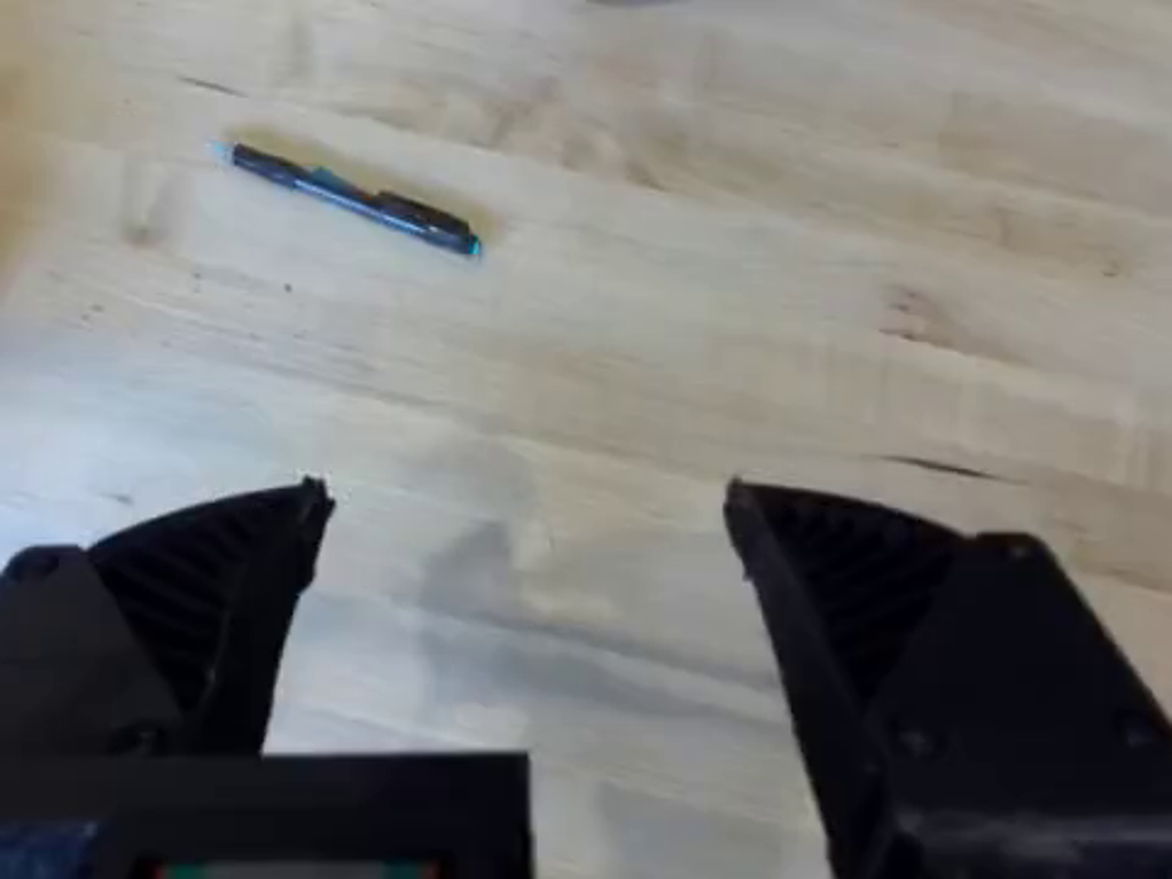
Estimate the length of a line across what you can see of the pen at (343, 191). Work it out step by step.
True size ≈ 13.1 cm
Edges: (231, 147), (479, 244)
Apparent size = √((479 - 231)² + (244 - 147)²) = 266 px
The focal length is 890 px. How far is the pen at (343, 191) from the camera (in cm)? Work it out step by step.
Depth = focal length · true size / apparent size = 890 · 13.1 / 266 = 43.8 cm
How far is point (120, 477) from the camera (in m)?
0.427
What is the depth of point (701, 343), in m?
0.438
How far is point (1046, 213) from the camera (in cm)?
45.1
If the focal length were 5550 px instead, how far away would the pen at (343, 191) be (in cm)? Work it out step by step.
Depth = focal length · true size / apparent size = 5550 · 13.1 / 266 = 273.3 cm
